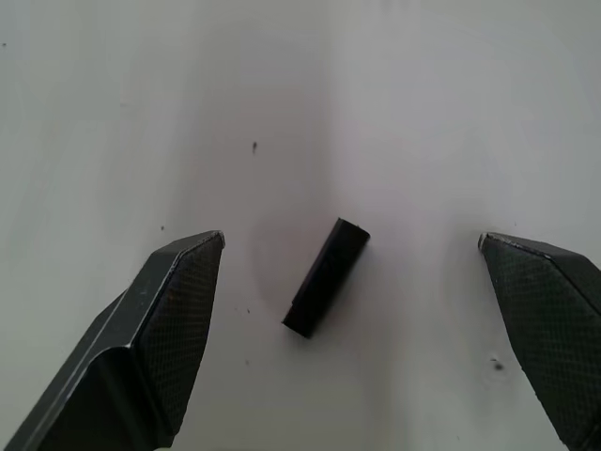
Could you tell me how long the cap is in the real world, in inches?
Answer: 1.4in
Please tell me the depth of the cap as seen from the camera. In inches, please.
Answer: 4.2in
